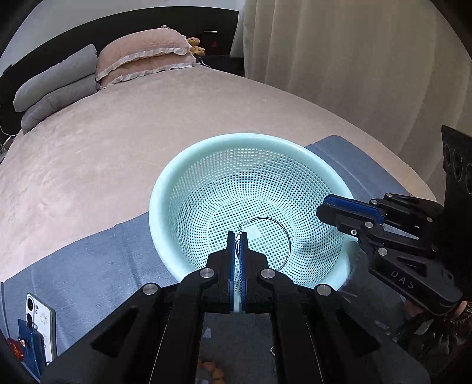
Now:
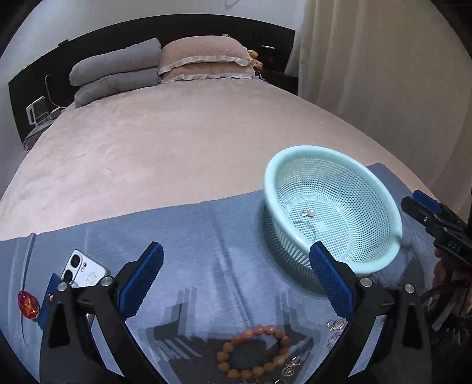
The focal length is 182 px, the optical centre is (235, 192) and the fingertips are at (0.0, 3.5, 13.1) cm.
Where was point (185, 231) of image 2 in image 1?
[104, 261]
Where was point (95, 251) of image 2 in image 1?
[41, 292]
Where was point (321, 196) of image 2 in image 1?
[254, 191]
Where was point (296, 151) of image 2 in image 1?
[208, 146]
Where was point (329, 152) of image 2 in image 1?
[254, 138]
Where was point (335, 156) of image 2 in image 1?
[262, 141]
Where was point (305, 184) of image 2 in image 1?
[230, 181]
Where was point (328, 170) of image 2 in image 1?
[256, 160]
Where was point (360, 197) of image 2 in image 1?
[302, 186]
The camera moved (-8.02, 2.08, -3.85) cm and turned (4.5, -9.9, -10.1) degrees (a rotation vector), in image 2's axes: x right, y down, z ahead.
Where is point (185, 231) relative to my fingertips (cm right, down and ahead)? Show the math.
Same point in image 1: (104, 261)
Lens distortion: too large to triangulate
Depth ≈ 22.6 cm
Right of the camera ≈ -6.5 cm
Down from the camera ≈ 5.0 cm
From the fingertips = (right, down, depth) - fingertips = (-6.5, 5.0, 22.6) - (0.0, 3.5, 13.1) = (-6.5, 1.5, 9.5) cm
Would the fingertips close on that exact spot? no
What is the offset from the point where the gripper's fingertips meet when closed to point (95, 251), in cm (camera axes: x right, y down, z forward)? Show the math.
Same point in image 1: (41, 292)
Lens distortion: too large to triangulate
Depth ≈ 18.3 cm
Right of the camera ≈ -19.1 cm
Down from the camera ≈ 8.0 cm
From the fingertips = (right, down, depth) - fingertips = (-19.1, 8.0, 18.3) - (0.0, 3.5, 13.1) = (-19.1, 4.5, 5.2) cm
Would the fingertips close on that exact spot? no
